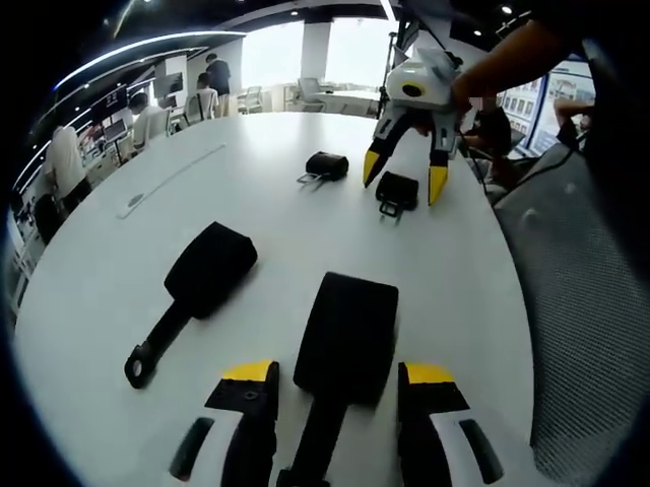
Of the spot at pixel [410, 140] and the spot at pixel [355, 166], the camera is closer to the spot at pixel [355, 166].
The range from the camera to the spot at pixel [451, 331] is 0.139 m.
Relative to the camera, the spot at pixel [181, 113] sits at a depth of 1.718 m.
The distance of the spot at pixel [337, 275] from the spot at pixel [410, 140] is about 0.501 m.
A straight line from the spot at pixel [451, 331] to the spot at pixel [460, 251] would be 0.097 m long.
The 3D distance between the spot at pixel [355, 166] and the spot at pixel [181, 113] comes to 3.004 m.
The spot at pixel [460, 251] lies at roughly 0.198 m from the camera.
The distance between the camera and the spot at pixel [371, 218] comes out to 0.221 m.
